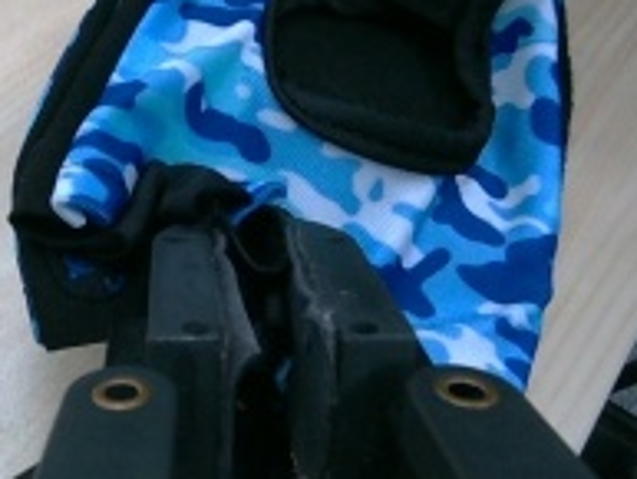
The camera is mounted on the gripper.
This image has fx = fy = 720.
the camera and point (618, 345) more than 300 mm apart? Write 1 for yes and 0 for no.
0

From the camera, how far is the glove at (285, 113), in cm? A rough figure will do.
approximately 11 cm

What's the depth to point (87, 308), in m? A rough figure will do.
approximately 0.09 m

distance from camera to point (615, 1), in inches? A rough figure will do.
approximately 10 in

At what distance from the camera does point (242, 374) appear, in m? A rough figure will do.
approximately 0.09 m

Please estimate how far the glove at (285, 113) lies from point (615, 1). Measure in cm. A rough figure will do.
approximately 19 cm

